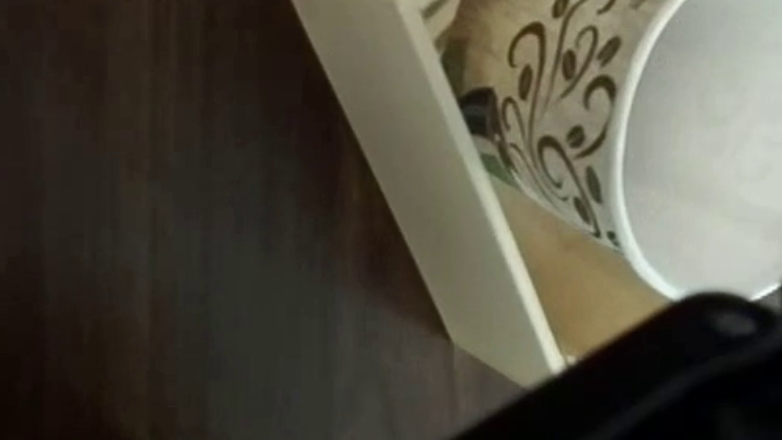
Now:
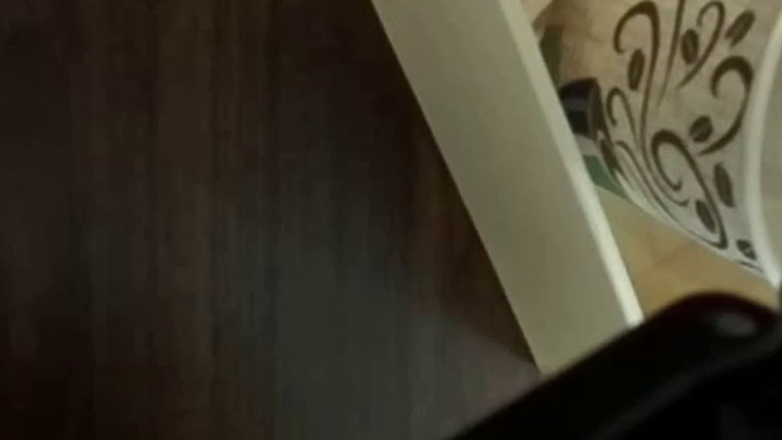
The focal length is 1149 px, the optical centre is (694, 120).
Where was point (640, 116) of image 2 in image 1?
[528, 123]
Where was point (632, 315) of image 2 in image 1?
[528, 298]
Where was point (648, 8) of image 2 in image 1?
[537, 29]
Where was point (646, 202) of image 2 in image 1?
[537, 197]
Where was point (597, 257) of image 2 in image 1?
[496, 245]
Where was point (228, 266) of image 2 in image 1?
[166, 250]
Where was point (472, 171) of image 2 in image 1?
[388, 166]
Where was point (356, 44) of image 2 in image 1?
[284, 53]
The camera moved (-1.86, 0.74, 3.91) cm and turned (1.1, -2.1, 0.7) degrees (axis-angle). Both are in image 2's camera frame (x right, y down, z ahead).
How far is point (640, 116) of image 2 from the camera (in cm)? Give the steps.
Same point in image 1: (528, 123)
Lens distortion: small
Without the rotation = (528, 123) rotated by (-1.1, 2.1, -0.7) degrees = (571, 147)
Shift in x = 571 − 640 = -69 px
Pixels from centre = 571 − 694 = -123 px
Depth = (focal length × move right − pixels from centre × move ahead) / shift = (1149 × (-1.86) − (-123) × 3.91) / (-69) = (-2137.14 − (-480.93)) / (-69) = -1656.21 / (-69) = 24.0 cm
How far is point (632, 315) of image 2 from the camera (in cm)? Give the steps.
Same point in image 1: (528, 298)
Lens distortion: small
Without the rotation = (528, 298) rotated by (-1.1, 2.1, -0.7) degrees = (573, 322)
Shift in x = 573 − 632 = -59 px
Pixels from centre = 573 − 694 = -121 px
Depth = (focal length × move right − pixels from centre × move ahead) / shift = (1149 × (-1.86) − (-121) × 3.91) / (-59) = (-2137.14 − (-473.11)) / (-59) = -1664.03 / (-59) = 28.2 cm
